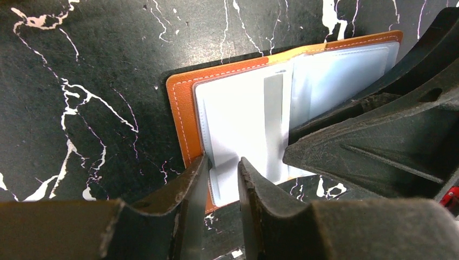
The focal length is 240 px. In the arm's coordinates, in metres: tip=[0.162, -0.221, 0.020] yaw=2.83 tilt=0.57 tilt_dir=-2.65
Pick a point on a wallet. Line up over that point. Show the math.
Wallet: at (241, 101)
Going straight down, the gripper lands at: (221, 159)
Gap right in the picture ≈ 0.013 m
Gap up in the picture ≈ 0.038 m
Picture right, in the arm's axes = (cos(yaw), sin(yaw)) = (cos(2.83), sin(2.83)) = (-0.952, 0.307)
Picture up, in the arm's axes = (-sin(yaw), cos(yaw)) = (-0.307, -0.952)
Move = gap right × picture right + gap up × picture up = 0.013 × (-0.952, 0.307) + 0.038 × (-0.307, -0.952) = (-0.024, -0.032) m
Target = tip + move = (0.162, -0.221) + (-0.024, -0.032) = (0.138, -0.253) m
Distance to move = √((-0.024)² + (-0.032)²) = 0.040 m
Lined up to begin with (within 0.02 m)? 0.040 ≥ 0.02, so no
